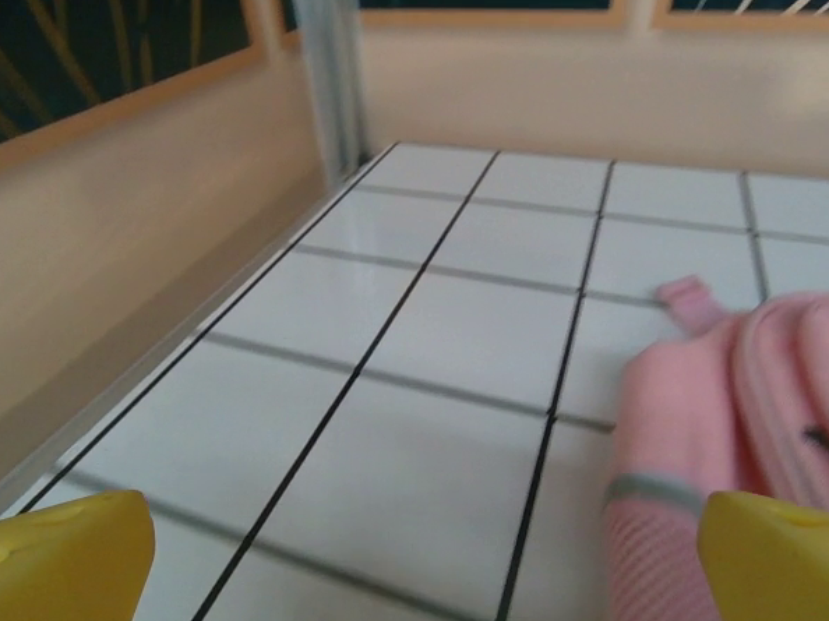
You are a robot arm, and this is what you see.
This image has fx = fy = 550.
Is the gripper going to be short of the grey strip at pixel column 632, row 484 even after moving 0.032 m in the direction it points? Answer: Yes
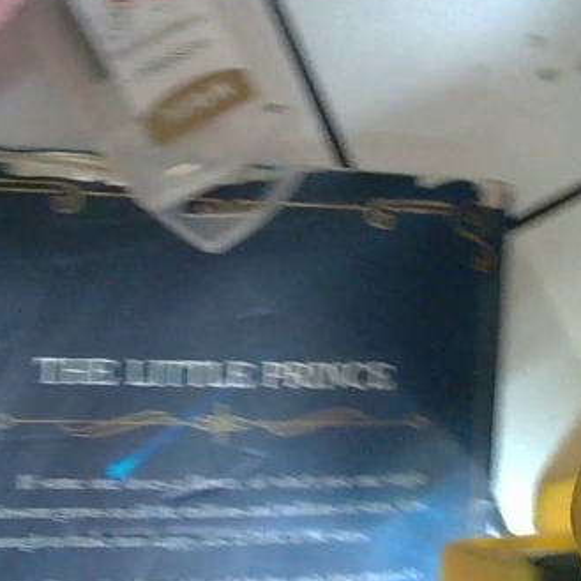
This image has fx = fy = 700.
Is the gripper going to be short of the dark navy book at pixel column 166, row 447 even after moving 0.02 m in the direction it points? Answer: Yes
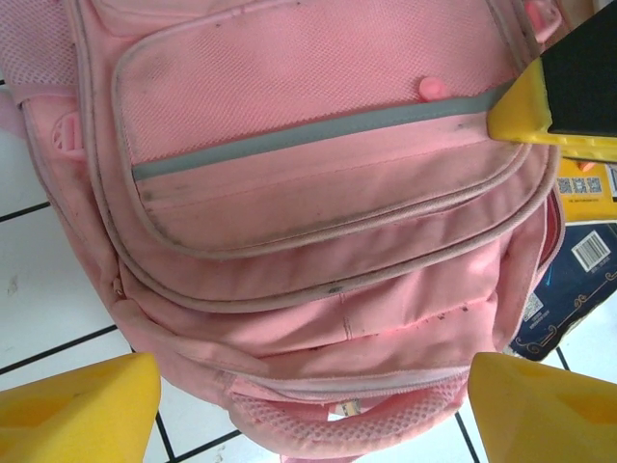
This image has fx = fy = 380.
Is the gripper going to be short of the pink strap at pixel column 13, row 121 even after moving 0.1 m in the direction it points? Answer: Yes
